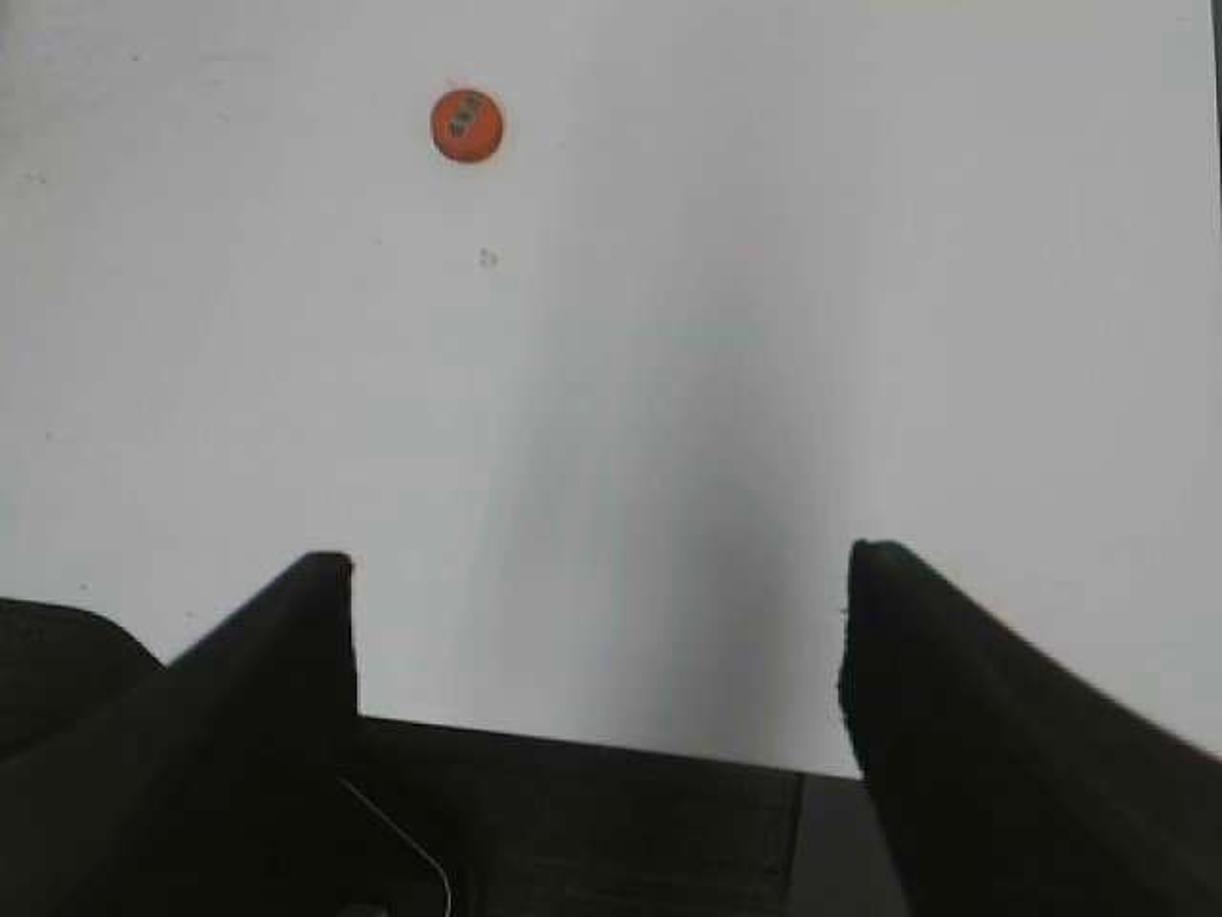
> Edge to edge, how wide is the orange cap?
Looks like 29 millimetres.
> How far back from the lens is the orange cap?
380 millimetres or so.
